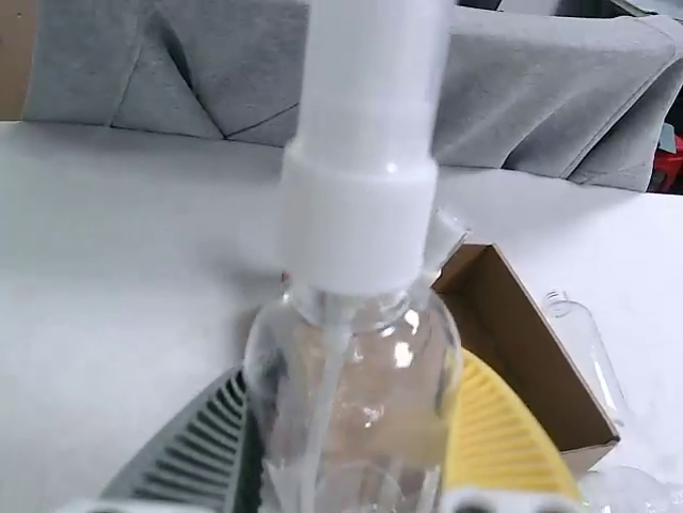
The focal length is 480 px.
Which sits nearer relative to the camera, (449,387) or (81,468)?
(449,387)

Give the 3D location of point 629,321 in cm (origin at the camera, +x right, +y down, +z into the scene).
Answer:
(20.4, 4.5, 34.6)

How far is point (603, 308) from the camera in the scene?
35.2 cm

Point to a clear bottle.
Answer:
(353, 374)

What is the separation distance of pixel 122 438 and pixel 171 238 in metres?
0.147

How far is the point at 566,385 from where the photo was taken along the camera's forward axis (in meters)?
0.278

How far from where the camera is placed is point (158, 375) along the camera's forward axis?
284mm

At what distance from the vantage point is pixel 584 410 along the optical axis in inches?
10.41

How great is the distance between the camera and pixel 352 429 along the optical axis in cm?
12.1

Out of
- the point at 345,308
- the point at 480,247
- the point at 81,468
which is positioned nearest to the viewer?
the point at 345,308

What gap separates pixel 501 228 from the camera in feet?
1.328

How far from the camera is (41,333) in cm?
29.4

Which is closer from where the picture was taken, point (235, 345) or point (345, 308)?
point (345, 308)

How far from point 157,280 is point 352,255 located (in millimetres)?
254

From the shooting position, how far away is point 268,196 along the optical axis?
402 millimetres

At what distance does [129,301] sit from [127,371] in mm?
50

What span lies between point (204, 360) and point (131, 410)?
4.7cm

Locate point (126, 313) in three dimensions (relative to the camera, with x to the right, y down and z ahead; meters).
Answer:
(-0.139, 0.035, 0.309)
